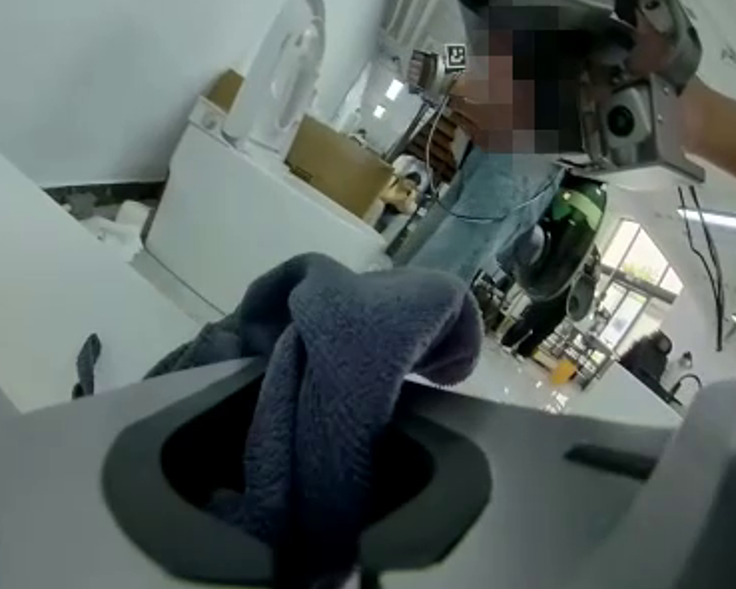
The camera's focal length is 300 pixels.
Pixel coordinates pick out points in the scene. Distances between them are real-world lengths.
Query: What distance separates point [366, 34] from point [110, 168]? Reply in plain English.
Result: It's about 320.3 cm.
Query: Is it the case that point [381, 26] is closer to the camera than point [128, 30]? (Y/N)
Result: N
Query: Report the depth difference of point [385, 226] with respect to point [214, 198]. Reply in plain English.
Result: About 290.7 cm further away.
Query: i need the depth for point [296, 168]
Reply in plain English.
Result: Estimated at 104.0 cm.
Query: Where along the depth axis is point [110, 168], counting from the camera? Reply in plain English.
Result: Depth: 65.2 cm.
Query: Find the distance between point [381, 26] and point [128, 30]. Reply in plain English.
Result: About 408.5 cm, straight-line.
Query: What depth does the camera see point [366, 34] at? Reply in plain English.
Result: Depth: 254.4 cm.
